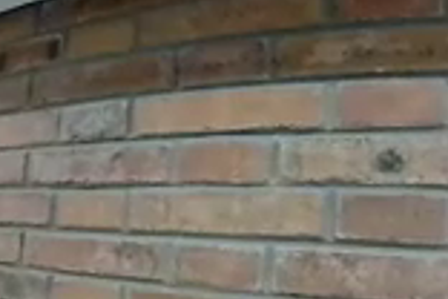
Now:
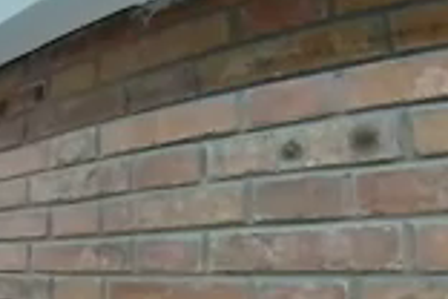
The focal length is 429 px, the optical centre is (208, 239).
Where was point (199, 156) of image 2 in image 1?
[269, 152]
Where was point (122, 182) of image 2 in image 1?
[159, 171]
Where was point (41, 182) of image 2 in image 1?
[46, 158]
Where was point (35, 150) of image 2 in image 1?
[42, 119]
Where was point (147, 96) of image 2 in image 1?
[205, 70]
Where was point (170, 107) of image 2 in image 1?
[236, 88]
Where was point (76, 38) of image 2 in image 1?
out of view
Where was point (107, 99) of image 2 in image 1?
[148, 66]
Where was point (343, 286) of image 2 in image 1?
out of view
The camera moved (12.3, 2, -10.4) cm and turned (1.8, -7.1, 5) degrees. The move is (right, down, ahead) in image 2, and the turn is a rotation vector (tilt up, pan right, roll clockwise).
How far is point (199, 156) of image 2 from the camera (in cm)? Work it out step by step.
Same point in image 1: (269, 152)
Lens distortion: small
Without the rotation = (269, 152) rotated by (-1.8, 7.1, -5) degrees = (316, 157)
Disparity in x = 316 - 199 = 117 px
Pixels from centre = 316 - 208 = 108 px
Depth = (focal length * move right - pixels from centre * move ahead) / disparity = (429 * 12.3 - 108 * (-10.4)) / 117 = (5276.7 - (-1123.2)) / 117 = 6399.9 / 117 = 54.7 cm
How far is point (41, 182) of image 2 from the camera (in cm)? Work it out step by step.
Same point in image 1: (46, 158)
Lens distortion: too large to triangulate
Estimated depth: about 69.2 cm
